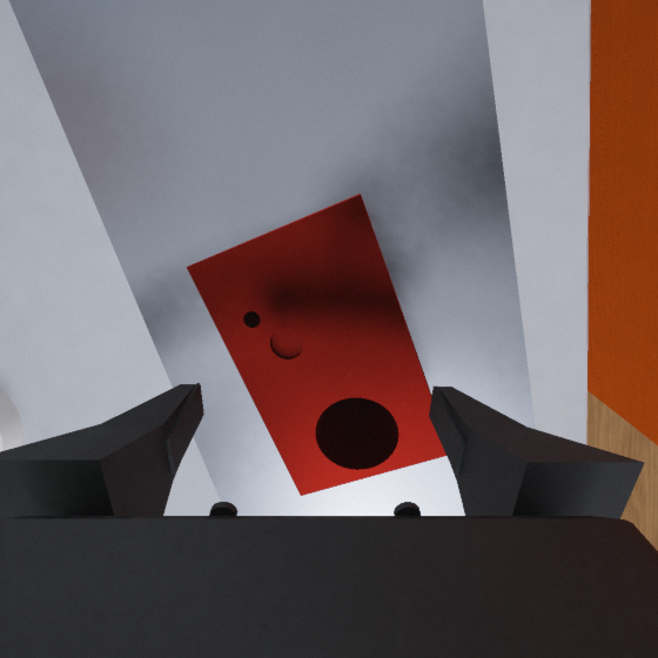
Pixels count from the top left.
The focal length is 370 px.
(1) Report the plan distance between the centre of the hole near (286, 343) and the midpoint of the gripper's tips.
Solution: approx. 2.1 cm
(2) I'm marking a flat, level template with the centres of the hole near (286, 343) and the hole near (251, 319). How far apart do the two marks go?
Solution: approx. 2.0 cm
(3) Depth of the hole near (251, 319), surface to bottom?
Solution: approx. 1.6 cm
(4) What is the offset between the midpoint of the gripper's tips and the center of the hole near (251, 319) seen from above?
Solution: approx. 3.9 cm
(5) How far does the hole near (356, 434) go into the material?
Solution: approx. 6.0 cm
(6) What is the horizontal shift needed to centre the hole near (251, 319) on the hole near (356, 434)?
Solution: approx. 8.0 cm
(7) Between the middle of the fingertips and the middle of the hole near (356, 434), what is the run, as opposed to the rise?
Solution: approx. 5.1 cm
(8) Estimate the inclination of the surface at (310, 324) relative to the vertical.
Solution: approx. 90 degrees
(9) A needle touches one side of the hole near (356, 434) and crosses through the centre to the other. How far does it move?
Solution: approx. 4.3 cm
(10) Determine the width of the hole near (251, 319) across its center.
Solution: approx. 0.8 cm
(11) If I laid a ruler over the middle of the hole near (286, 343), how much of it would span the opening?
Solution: approx. 1.6 cm
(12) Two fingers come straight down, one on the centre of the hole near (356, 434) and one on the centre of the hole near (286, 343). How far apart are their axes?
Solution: approx. 6.0 cm
